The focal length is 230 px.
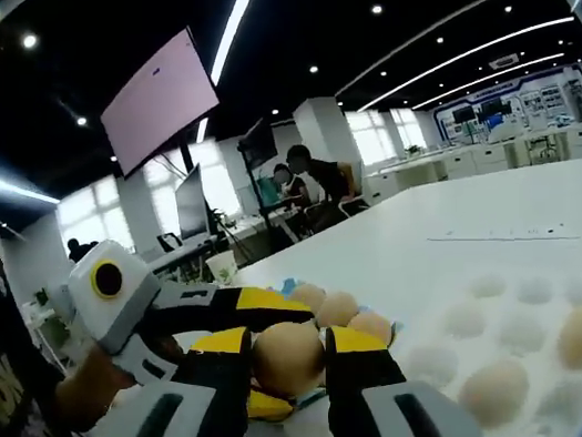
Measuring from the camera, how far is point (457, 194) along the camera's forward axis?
581mm

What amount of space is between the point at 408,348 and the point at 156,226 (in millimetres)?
4903

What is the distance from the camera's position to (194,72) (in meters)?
0.61

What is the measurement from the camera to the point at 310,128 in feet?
14.12

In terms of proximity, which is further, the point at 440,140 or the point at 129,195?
the point at 440,140

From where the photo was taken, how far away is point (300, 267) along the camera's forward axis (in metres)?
0.52

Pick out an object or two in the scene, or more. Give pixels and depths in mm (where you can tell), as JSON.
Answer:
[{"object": "bench", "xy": [450, 251], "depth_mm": 303}, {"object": "white tray", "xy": [533, 328]}, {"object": "egg tray", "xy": [312, 393]}, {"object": "brown egg", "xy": [287, 357], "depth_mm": 87}]

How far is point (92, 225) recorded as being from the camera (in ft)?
11.71

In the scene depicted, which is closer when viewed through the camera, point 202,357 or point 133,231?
point 202,357

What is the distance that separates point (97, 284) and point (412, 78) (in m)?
5.83

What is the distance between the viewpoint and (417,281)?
0.901 ft

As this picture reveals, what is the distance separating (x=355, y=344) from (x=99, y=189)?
5.49 meters

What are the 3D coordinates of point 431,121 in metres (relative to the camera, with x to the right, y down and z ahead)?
(4.239, -2.923, 5.666)

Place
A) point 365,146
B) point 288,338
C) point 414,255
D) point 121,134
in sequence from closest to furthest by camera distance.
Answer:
1. point 288,338
2. point 414,255
3. point 121,134
4. point 365,146

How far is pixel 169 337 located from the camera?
16.5 centimetres

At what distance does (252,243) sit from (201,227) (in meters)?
1.52

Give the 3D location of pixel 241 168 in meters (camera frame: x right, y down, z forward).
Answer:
(-1.052, -1.068, 4.787)

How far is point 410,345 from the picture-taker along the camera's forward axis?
0.14m
